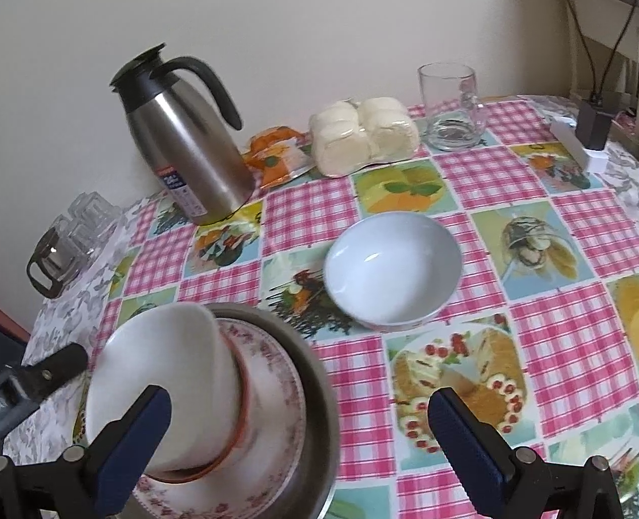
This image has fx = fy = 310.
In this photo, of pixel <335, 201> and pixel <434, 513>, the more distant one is pixel <335, 201>.
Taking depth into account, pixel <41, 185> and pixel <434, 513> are 97.6cm apart.
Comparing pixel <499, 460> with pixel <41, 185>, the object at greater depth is pixel <41, 185>.
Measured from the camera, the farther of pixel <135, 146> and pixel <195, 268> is pixel <135, 146>.
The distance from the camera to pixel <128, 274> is 43.9cm.
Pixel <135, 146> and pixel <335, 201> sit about 46.4cm from each other.
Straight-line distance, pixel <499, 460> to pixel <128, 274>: 52.6cm.
